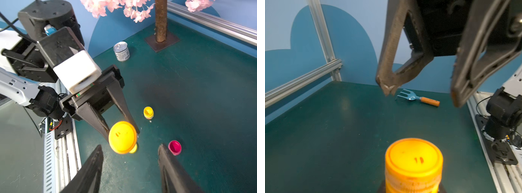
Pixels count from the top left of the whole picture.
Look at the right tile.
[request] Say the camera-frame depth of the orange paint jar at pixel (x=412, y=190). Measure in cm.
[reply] Approximately 5.7 centimeters.
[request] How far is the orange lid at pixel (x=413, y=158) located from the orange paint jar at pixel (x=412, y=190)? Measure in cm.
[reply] That's roughly 1.3 centimeters.
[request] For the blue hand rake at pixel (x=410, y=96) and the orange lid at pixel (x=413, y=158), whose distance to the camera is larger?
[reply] The farther one is the blue hand rake.
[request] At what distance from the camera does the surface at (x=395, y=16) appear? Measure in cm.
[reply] 10.2 centimeters from the camera.
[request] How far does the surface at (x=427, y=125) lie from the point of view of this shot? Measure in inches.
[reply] It's about 16.9 inches away.
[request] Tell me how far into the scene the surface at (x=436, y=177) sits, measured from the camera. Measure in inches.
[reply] It's about 2.3 inches away.
